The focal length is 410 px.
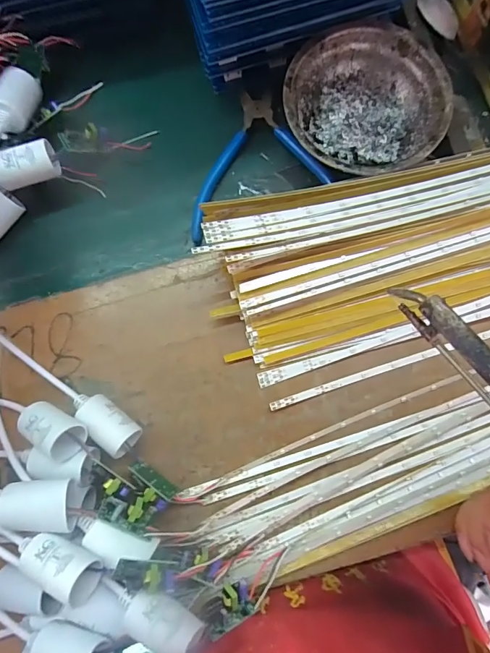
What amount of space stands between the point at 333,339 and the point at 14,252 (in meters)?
0.275

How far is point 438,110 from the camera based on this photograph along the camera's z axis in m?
0.322

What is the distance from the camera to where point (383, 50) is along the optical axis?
1.103ft

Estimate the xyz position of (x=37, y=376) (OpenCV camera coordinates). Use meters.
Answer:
(-0.163, 0.039, 0.320)

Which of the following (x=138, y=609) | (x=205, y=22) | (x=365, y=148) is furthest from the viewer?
(x=365, y=148)

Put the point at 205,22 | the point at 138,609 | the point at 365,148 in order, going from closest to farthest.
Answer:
the point at 138,609
the point at 205,22
the point at 365,148

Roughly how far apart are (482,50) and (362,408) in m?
0.311

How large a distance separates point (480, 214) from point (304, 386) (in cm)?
18.0

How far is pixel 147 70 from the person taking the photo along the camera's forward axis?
0.394 meters

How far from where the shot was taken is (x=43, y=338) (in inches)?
13.07

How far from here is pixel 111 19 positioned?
363 mm

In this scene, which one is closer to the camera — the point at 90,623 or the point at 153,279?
the point at 90,623

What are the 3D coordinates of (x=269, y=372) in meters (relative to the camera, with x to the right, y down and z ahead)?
(0.019, 0.037, 0.324)

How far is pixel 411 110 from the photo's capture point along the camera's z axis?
345 mm

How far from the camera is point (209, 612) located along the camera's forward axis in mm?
261

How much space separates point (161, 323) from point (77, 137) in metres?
0.170

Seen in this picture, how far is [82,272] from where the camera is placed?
13.66 inches

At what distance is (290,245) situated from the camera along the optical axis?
0.284 metres

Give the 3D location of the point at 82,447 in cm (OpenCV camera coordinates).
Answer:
(-11.6, 8.6, 29.2)

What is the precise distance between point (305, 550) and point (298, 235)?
225 mm

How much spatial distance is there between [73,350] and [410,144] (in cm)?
32.4

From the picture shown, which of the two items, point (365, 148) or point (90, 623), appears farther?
point (365, 148)

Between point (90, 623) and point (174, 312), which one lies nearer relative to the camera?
point (90, 623)
